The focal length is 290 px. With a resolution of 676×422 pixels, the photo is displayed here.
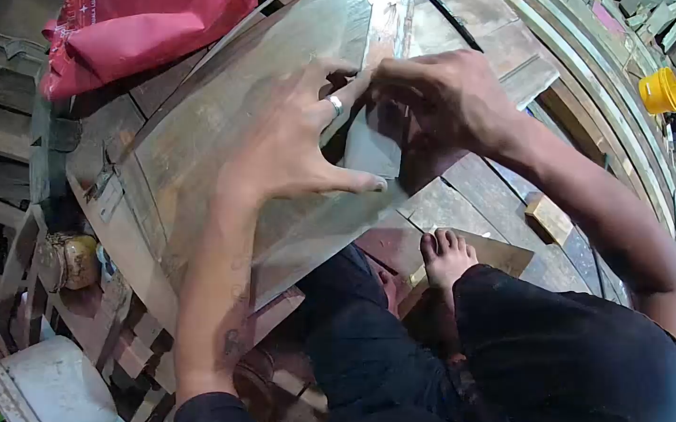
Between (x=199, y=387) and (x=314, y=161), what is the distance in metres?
0.275

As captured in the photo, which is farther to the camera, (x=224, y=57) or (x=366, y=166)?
(x=224, y=57)

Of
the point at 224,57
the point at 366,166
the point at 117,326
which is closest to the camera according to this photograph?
the point at 366,166

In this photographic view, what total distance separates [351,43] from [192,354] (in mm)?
380

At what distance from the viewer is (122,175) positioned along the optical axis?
1.034ft

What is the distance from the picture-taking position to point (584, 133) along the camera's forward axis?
2.621 feet

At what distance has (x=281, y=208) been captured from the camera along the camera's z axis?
29.4cm

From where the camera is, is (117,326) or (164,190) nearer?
(164,190)

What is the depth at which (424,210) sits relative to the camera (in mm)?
982

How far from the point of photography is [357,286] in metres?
0.487

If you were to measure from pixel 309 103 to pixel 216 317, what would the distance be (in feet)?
0.710

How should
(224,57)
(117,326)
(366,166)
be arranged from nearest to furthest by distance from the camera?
(366,166)
(224,57)
(117,326)

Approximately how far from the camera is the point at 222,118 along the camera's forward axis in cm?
29.5

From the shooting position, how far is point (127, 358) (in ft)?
1.456

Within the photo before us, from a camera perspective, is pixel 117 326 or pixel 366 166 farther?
pixel 117 326

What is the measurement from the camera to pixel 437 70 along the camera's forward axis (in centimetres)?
19.5

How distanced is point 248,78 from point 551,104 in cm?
110.3

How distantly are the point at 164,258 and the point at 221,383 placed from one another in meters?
0.165

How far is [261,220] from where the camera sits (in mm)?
293

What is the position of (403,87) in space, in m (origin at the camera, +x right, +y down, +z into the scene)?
(0.052, -0.100, 0.217)

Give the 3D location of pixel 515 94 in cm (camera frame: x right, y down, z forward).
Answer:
(21.3, -14.4, 28.5)

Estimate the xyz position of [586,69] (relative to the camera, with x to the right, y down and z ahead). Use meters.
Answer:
(1.022, -0.611, 0.767)

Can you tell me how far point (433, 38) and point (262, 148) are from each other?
230mm
